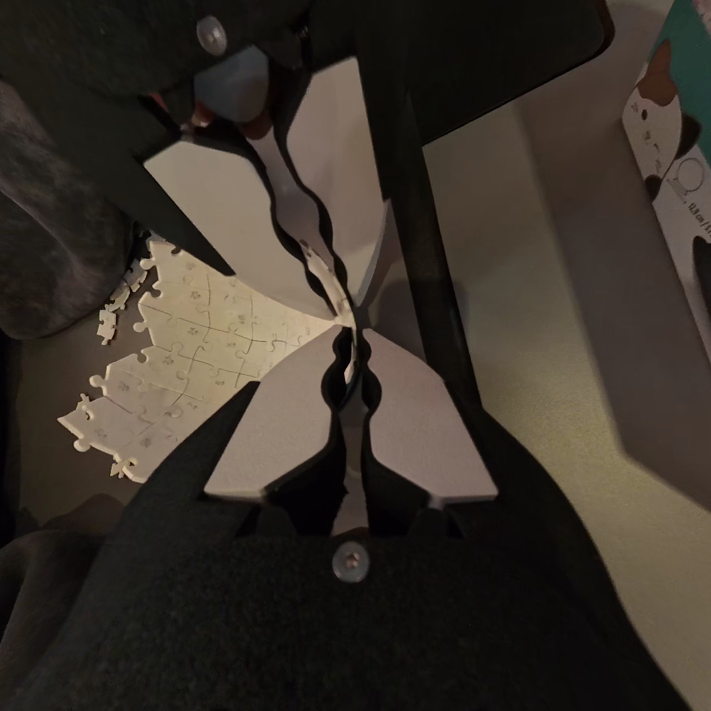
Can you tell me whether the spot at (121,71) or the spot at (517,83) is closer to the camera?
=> spot at (121,71)
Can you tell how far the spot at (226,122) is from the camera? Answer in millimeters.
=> 95
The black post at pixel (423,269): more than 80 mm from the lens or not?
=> yes
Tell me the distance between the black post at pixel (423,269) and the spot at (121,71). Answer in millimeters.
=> 142
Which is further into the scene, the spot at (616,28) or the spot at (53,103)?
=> spot at (616,28)
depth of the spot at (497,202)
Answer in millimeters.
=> 159
